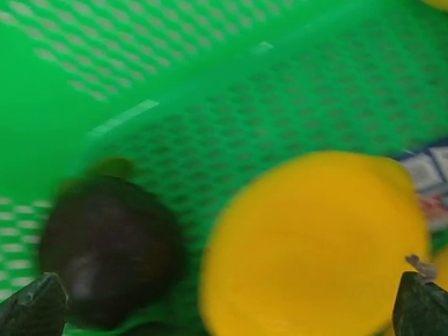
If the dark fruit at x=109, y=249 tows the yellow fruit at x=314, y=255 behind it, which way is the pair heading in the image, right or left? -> left
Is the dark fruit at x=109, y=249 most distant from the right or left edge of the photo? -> right
